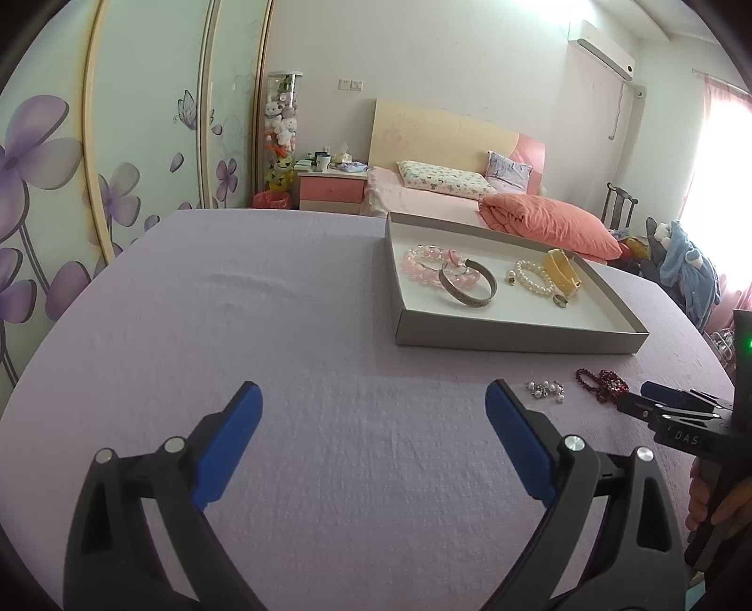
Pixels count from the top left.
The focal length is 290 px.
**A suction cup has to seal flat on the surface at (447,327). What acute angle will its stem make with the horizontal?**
2°

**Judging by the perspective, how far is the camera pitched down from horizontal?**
37°

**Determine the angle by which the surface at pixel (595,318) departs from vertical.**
88°

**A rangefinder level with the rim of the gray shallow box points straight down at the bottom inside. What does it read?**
0.03 meters

